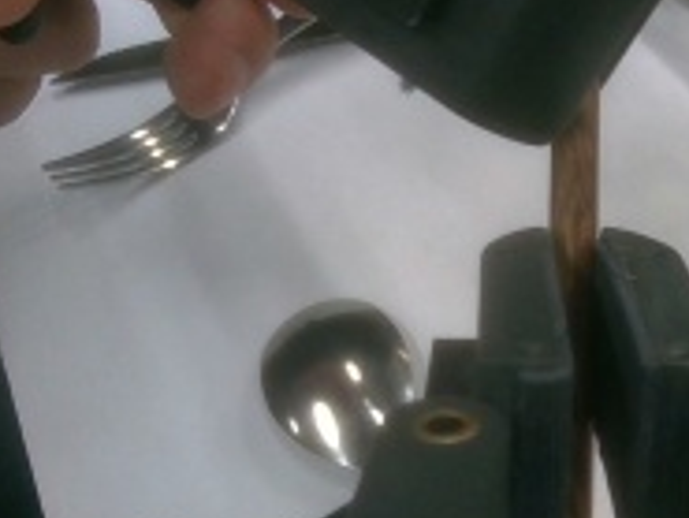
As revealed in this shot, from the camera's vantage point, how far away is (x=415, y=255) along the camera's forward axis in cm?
22.9

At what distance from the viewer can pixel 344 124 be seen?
0.855 ft

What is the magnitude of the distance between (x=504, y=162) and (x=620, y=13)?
0.156 m

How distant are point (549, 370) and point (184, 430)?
16.3cm

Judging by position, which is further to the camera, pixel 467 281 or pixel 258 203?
pixel 258 203

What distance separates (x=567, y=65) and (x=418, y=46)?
17 millimetres

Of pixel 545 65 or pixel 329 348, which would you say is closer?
pixel 545 65

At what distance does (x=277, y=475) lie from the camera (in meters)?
0.203

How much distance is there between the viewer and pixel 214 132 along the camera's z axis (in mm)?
268

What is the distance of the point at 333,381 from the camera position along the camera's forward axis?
0.210 metres

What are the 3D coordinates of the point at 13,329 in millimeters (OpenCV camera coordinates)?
(-89, 19, 243)

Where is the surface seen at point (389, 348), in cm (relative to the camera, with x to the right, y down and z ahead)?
(1.2, 2.3, 21.2)

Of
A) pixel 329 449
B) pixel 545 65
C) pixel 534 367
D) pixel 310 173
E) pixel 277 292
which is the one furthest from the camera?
pixel 310 173

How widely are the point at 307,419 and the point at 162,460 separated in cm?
3.7

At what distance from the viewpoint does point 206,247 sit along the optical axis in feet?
0.803

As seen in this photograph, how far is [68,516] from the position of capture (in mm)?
210

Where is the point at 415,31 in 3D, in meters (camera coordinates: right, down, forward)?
(0.008, -0.026, 0.091)

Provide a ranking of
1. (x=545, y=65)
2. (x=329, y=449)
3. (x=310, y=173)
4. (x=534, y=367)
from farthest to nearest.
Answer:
(x=310, y=173) > (x=329, y=449) > (x=545, y=65) > (x=534, y=367)

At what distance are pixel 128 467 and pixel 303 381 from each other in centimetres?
4.7

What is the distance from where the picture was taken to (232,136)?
26.7 centimetres

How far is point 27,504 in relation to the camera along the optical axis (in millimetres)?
338

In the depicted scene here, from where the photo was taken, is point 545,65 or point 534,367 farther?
point 545,65

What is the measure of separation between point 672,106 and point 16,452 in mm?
292
